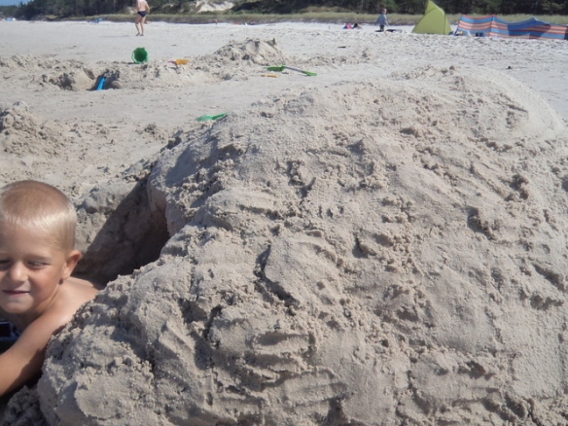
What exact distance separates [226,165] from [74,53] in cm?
1310

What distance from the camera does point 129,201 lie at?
2.75m

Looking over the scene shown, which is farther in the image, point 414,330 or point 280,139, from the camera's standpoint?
point 280,139

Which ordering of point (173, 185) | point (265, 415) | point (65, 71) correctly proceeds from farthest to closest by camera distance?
point (65, 71)
point (173, 185)
point (265, 415)

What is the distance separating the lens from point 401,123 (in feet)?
7.12

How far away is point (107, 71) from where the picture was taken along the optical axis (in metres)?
8.20

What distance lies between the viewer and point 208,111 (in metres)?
6.20

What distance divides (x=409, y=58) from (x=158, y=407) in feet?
31.3

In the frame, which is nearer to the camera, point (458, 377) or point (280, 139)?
point (458, 377)

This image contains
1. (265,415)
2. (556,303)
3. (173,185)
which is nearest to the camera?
(265,415)

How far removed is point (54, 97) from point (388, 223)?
6.45 metres

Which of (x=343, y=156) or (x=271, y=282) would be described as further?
(x=343, y=156)

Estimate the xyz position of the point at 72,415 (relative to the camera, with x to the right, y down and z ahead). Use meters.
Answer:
(-0.62, 0.59, 1.67)

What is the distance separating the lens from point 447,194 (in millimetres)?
1971

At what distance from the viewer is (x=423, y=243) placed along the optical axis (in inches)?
73.9

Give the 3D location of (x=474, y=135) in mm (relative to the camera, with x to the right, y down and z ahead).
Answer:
(703, -286, 2180)

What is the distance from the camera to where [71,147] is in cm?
513

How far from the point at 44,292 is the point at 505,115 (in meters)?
1.82

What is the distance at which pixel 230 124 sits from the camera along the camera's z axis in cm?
244

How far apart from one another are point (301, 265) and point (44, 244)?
2.87ft

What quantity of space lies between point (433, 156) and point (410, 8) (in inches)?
1488

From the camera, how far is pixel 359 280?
1.79 metres

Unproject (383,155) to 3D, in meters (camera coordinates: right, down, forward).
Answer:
(0.34, -0.20, 2.03)
